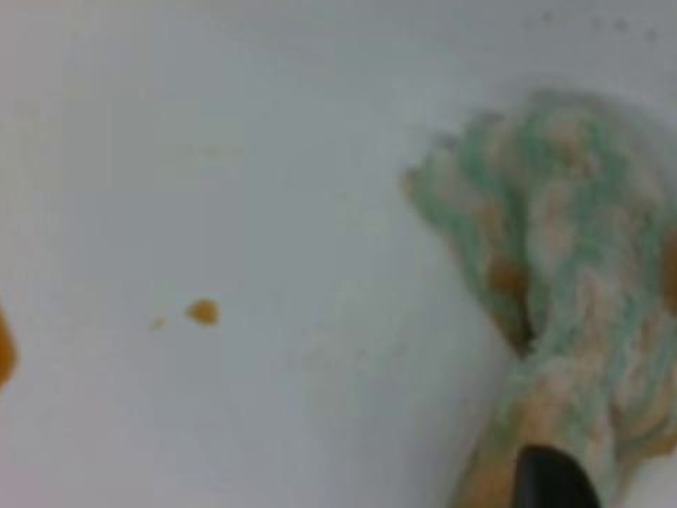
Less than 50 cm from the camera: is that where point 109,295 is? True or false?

True.

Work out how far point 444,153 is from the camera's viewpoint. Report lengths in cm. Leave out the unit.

22.1

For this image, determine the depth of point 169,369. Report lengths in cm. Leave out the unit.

21.8

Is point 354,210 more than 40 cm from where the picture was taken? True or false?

False.

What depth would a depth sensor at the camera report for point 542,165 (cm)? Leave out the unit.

20.9

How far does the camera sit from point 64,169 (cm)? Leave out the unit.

22.5

